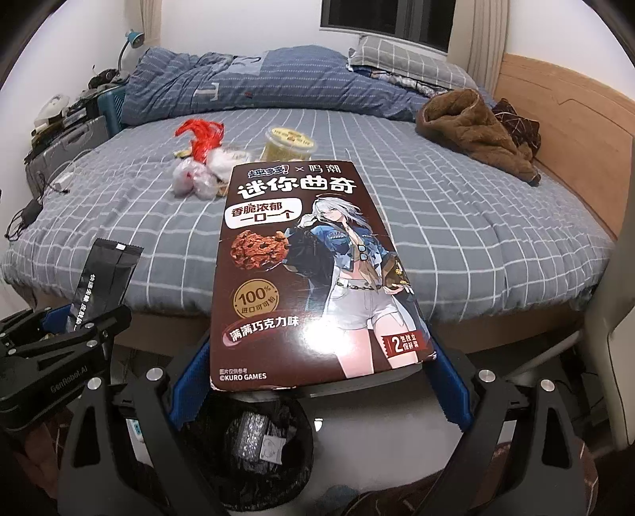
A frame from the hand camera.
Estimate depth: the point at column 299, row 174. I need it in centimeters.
15.6 cm
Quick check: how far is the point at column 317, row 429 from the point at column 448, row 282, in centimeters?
52.6 cm
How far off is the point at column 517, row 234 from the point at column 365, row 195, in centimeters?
34.6 cm
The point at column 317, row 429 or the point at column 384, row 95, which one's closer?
the point at column 317, row 429
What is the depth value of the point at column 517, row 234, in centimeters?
31.7 cm
